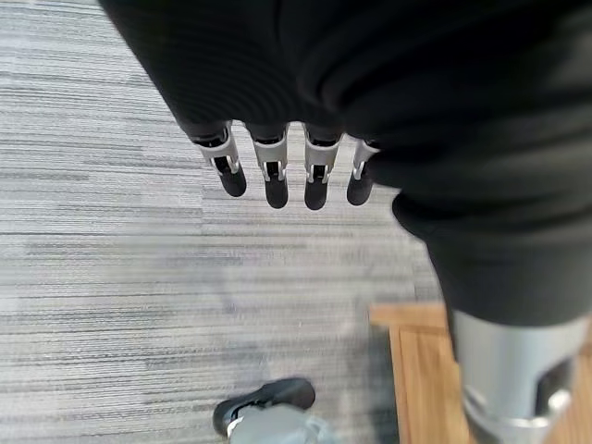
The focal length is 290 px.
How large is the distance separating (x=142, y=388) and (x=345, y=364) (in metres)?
0.370

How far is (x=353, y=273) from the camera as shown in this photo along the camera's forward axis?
61.0cm

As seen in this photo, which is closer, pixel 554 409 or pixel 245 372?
pixel 554 409

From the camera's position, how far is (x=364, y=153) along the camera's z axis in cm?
12.6

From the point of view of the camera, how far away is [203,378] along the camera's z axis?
525 mm

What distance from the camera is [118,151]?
1.890 feet

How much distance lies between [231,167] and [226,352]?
467mm

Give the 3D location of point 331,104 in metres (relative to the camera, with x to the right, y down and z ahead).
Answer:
(0.007, -0.030, 0.066)

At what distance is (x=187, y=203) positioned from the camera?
1.903 feet

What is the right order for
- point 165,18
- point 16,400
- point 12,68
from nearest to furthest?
1. point 165,18
2. point 16,400
3. point 12,68

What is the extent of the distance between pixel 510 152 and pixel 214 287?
0.559 m

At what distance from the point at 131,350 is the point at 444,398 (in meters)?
0.518

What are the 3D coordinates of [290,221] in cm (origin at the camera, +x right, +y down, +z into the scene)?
(-2.1, -3.3, 60.8)

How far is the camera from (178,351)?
0.526m

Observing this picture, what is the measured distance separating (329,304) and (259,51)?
55.8cm

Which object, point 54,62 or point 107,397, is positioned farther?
point 54,62

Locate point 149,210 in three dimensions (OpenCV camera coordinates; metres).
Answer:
(-0.294, -0.052, 0.565)

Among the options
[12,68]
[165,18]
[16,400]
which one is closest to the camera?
[165,18]

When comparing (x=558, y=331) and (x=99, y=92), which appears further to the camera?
(x=99, y=92)

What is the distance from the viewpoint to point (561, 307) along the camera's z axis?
60mm

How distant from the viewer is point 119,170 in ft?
1.869

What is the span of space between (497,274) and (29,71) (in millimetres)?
846

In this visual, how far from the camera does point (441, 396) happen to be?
1.392 ft
